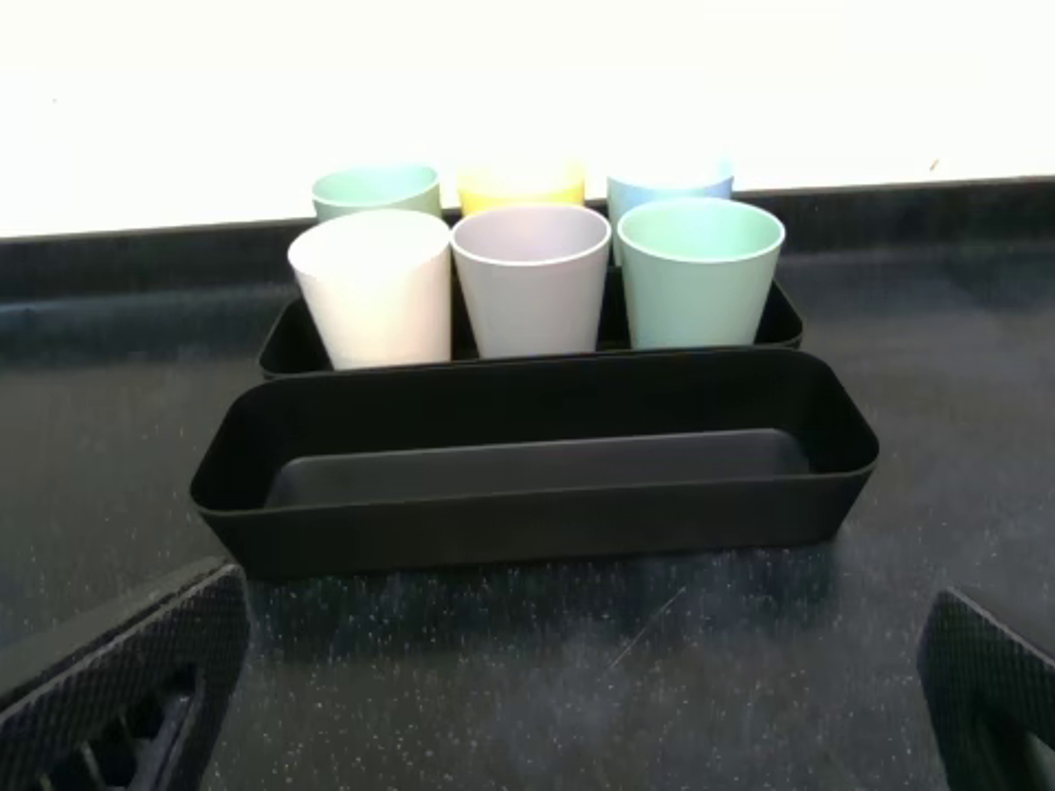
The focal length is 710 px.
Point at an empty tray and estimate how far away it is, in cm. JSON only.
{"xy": [530, 471], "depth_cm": 33.3}
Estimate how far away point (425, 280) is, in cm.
33.7
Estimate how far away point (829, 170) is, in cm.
52.6
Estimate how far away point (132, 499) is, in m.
0.334
